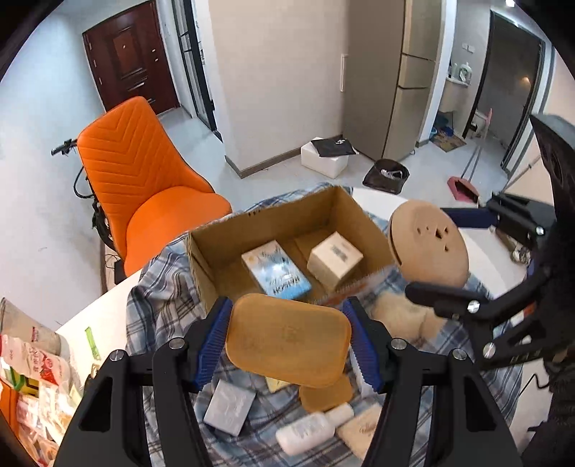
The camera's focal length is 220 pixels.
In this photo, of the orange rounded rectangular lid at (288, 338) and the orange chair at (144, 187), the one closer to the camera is the orange rounded rectangular lid.
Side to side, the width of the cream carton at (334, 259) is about 6.5 cm.
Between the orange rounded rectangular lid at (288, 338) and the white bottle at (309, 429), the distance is 16.5 cm.
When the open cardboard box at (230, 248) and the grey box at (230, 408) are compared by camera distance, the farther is the open cardboard box.
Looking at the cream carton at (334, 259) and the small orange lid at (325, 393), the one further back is the cream carton.
